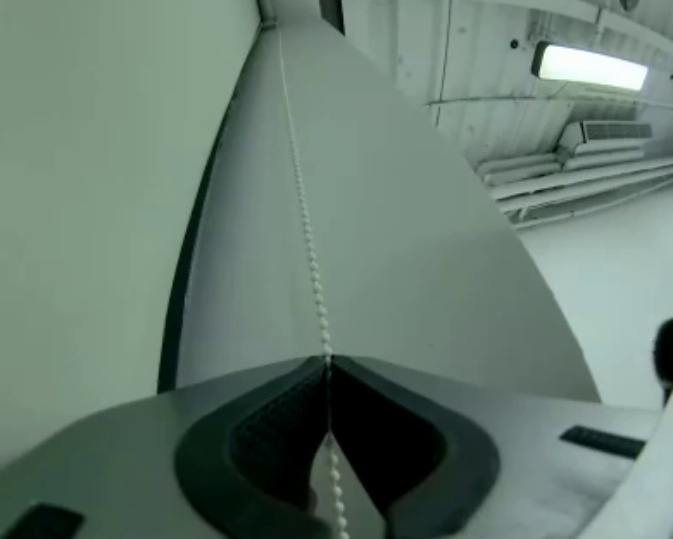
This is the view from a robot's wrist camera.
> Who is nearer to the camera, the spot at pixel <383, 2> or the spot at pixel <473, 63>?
Measured from the camera, the closer of the spot at pixel <383, 2> and the spot at pixel <473, 63> is the spot at pixel <383, 2>.
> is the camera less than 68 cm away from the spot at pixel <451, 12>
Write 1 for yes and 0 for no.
0
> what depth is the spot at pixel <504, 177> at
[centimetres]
The distance between the camera and the spot at pixel <504, 177> comes out to 169.4 cm.
